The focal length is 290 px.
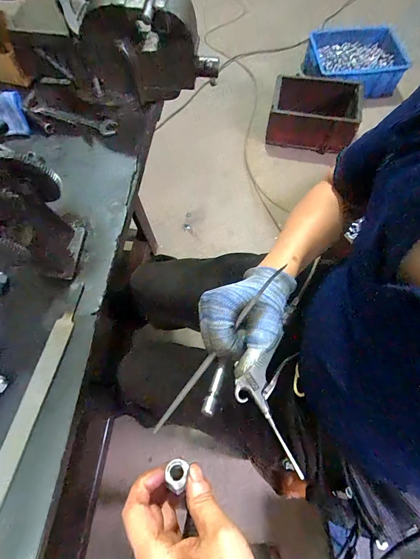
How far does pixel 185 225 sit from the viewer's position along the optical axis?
1.127 meters

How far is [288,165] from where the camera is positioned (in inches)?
50.17

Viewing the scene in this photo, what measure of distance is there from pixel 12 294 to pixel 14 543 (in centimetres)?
27.8

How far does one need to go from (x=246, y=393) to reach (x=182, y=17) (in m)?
0.591

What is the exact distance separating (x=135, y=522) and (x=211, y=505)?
0.054 m

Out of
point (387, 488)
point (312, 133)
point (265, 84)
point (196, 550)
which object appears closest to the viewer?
point (196, 550)

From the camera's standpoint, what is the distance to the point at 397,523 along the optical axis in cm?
35.2

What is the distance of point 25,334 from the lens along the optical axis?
0.379 m

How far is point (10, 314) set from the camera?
384 millimetres

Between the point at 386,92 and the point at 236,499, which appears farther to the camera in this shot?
the point at 386,92

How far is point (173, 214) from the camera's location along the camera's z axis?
3.638 ft

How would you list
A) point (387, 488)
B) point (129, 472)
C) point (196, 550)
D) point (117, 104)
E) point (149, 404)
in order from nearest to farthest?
point (196, 550) → point (387, 488) → point (149, 404) → point (117, 104) → point (129, 472)

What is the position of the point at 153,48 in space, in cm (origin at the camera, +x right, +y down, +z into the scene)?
(-9.2, -37.8, 46.9)

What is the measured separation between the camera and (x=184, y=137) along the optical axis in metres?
1.535

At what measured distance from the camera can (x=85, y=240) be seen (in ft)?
1.368

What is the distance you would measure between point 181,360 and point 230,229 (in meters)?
0.794

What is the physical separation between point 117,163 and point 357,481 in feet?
1.948

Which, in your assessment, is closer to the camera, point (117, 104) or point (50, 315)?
point (50, 315)

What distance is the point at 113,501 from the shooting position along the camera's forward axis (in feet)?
2.551

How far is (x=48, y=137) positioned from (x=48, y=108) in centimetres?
7.7

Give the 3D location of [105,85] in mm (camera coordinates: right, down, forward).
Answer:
(-183, -342, 504)

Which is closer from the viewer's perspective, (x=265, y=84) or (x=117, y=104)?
(x=117, y=104)

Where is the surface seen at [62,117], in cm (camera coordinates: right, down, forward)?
(-26.5, -29.2, 51.7)
